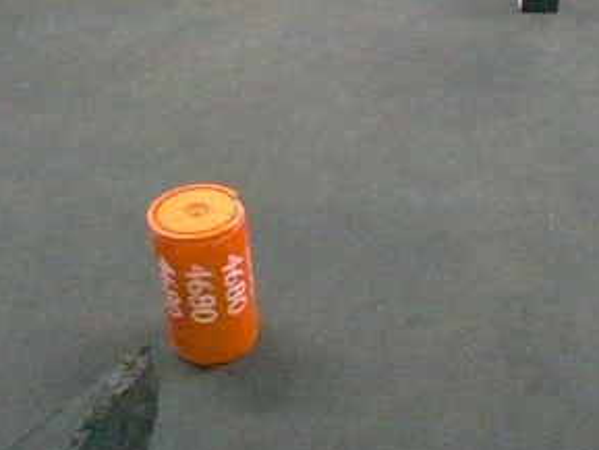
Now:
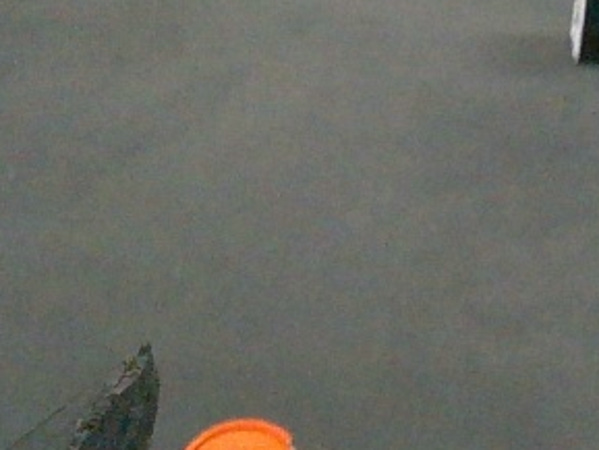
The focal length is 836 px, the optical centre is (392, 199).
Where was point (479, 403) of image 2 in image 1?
[403, 227]
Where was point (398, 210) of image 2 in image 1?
[351, 109]
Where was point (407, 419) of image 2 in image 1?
[343, 236]
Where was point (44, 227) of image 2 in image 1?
[52, 120]
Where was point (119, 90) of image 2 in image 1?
[117, 30]
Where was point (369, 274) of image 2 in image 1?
[322, 150]
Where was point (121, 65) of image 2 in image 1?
[119, 14]
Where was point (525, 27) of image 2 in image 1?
out of view
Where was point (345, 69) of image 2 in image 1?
[315, 16]
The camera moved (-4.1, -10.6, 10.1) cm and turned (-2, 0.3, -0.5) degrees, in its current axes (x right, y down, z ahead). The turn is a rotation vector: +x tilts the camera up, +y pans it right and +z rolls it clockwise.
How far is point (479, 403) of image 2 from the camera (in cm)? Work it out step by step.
Same point in image 1: (403, 227)
Lens distortion: small
Without the rotation = (403, 227) rotated by (2, -0.3, 0.5) degrees = (398, 198)
Disparity in y = 198 - 403 = -205 px
Pixels from centre = 198 - 199 = -1 px
Depth = (focal length * move down - pixels from centre * move ahead) / disparity = (836 * (-10.6) - (-1) * 10.1) / (-205) = (-8861.6 - (-10.1)) / (-205) = -8851.5 / (-205) = 43.2 cm
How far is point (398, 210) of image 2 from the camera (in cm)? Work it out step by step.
Same point in image 1: (351, 109)
Lens distortion: small
Without the rotation = (351, 109) rotated by (2, -0.3, 0.5) degrees = (347, 79)
Disparity in y = 79 - 210 = -131 px
Pixels from centre = 79 - 199 = -120 px
Depth = (focal length * move down - pixels from centre * move ahead) / disparity = (836 * (-10.6) - (-120) * 10.1) / (-131) = (-8861.6 - (-1212)) / (-131) = -7649.6 / (-131) = 58.4 cm
